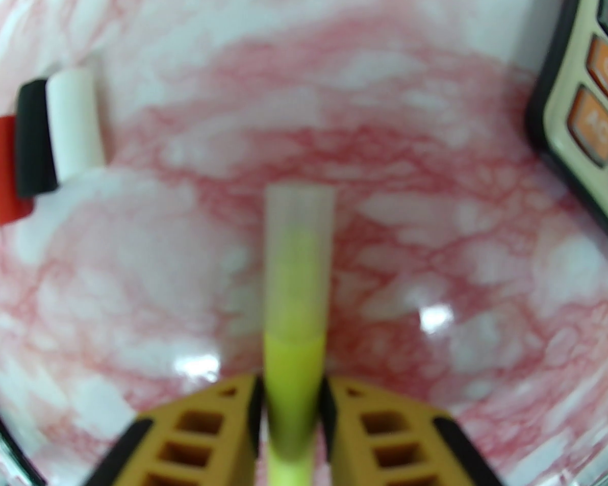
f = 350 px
(1) Depth check: which is nearer the camera, the spot at (438, 437) or the spot at (38, 238)? Answer in a sentence.
Solution: Between the spot at (438, 437) and the spot at (38, 238), the one that comes first in depth is the spot at (438, 437).
(2) Can you tell how far the spot at (258, 81) is from the camera? Answer in a sentence.
Solution: The estimated depth of the spot at (258, 81) from the camera is 7.7 centimeters.
(3) Estimate how far from the lens the spot at (539, 389) is. Answer in a sentence.
Solution: The image puts the spot at (539, 389) at a depth of 9.0 centimeters.
(4) What's the 3D distance the spot at (539, 389) to the spot at (404, 272)? Answer in a sentence.
Solution: The distance of the spot at (539, 389) from the spot at (404, 272) is about 7.7 centimeters.
(5) what depth is the spot at (404, 272) at
Answer in a sentence.
Solution: The camera sees the spot at (404, 272) at a depth of 8.4 centimeters.
